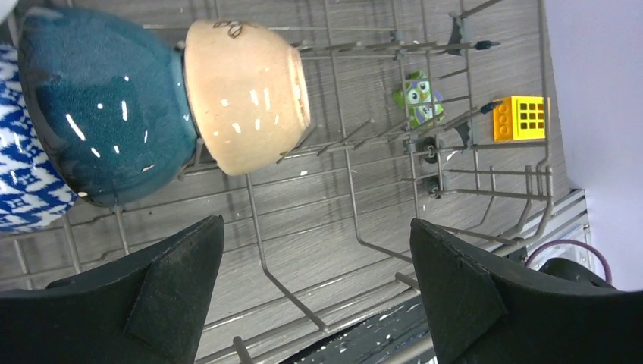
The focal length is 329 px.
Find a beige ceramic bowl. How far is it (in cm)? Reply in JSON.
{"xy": [246, 95], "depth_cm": 20.9}
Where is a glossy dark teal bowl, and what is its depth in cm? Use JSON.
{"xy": [106, 113], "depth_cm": 16.8}
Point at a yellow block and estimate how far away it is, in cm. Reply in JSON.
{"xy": [519, 117], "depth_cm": 48.3}
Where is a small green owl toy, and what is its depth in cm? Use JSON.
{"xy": [417, 95], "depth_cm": 41.3}
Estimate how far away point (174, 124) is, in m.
0.19
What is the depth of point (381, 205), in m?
0.42
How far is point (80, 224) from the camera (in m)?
0.27
